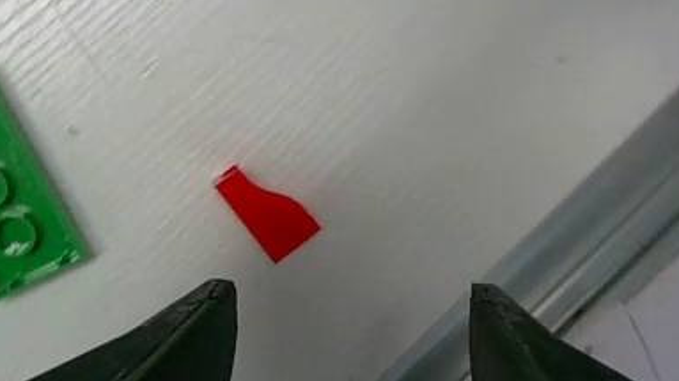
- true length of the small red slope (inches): 1.3
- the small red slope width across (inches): 0.7
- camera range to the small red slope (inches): 8.7
